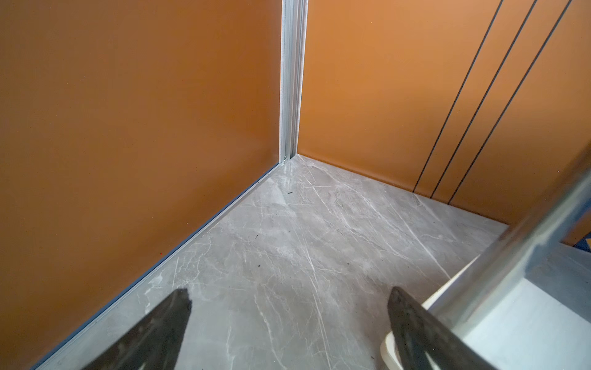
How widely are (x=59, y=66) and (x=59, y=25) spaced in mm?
31

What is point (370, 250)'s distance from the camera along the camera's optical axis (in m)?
0.341

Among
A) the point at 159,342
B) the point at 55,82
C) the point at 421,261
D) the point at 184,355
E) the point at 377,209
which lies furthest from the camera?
the point at 377,209

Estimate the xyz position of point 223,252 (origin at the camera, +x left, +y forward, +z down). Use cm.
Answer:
(10.3, 32.7, 10.5)

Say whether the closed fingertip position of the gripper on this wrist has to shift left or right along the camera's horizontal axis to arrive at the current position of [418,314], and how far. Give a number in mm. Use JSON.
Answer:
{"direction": "right", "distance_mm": 48}

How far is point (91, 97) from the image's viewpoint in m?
0.206

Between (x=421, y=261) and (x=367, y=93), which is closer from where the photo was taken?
(x=421, y=261)

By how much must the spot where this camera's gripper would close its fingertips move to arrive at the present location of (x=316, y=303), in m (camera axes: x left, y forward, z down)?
(-0.038, 0.178, 0.099)

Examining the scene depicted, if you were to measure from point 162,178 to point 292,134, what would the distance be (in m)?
0.364

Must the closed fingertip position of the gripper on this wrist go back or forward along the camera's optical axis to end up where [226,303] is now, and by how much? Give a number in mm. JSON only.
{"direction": "forward", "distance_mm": 174}

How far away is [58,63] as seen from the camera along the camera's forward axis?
0.593ft

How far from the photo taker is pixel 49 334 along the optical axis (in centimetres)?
23.3

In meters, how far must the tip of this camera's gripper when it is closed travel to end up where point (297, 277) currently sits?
0.220

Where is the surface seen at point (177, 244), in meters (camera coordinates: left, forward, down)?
(0.187, 0.348, 0.100)

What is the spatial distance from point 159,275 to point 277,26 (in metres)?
0.472

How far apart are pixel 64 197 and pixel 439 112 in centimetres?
58.0

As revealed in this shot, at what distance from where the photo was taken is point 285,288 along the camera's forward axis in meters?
0.286

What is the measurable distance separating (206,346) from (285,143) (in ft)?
1.503

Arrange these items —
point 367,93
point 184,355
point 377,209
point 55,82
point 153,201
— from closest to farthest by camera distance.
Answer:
point 55,82 → point 184,355 → point 153,201 → point 377,209 → point 367,93

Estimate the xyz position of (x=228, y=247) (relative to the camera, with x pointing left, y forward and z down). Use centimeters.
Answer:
(9.7, 33.4, 10.0)

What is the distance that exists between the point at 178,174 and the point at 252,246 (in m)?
0.157

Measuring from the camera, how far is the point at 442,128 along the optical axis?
0.415 metres

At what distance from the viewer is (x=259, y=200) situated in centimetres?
42.6

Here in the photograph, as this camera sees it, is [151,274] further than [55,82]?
Yes

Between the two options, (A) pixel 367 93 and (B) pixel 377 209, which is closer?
(B) pixel 377 209

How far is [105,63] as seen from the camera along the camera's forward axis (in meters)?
0.208

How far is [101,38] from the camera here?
0.653 ft
